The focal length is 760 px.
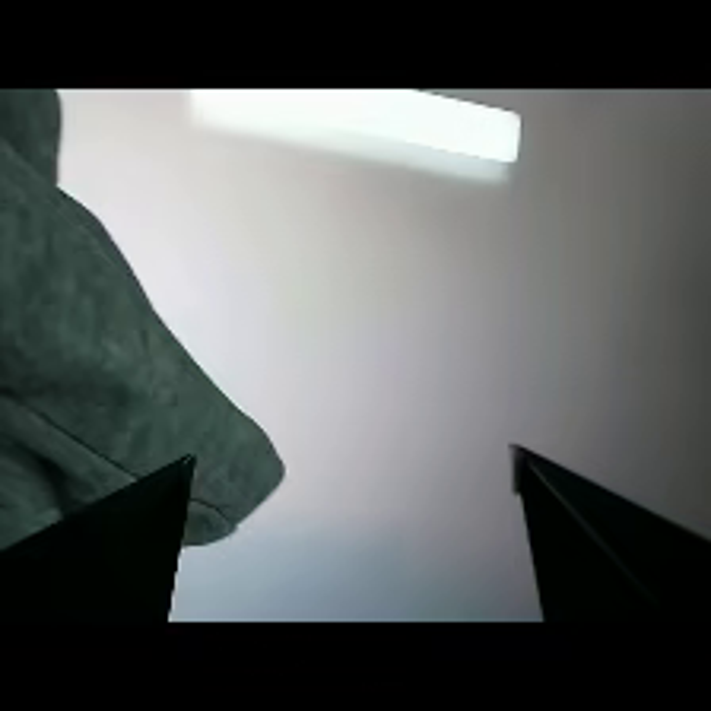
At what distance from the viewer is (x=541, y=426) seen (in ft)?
0.959

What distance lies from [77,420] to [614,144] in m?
0.225

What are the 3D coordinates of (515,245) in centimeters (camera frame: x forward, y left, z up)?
(28.7, -6.9, 4.6)

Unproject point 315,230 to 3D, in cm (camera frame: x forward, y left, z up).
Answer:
(26.3, 0.5, 4.8)

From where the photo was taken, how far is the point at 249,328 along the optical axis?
25.7cm

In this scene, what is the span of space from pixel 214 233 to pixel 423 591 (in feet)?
0.483

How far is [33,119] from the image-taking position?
228mm

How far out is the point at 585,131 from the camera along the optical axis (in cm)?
29.5

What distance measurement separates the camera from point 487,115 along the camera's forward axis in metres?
0.282

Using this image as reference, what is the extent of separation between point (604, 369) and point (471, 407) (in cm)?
6.0

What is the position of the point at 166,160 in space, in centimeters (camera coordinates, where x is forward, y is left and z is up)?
(24.6, 5.3, 6.7)

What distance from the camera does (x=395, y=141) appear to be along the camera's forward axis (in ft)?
0.889

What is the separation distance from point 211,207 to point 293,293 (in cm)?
3.9

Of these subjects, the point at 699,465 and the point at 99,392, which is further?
the point at 699,465

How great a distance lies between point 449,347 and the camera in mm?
280

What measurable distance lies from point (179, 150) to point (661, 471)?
0.225 m

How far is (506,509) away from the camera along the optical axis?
0.287m

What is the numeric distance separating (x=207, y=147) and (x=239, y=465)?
105mm

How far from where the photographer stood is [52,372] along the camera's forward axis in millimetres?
227
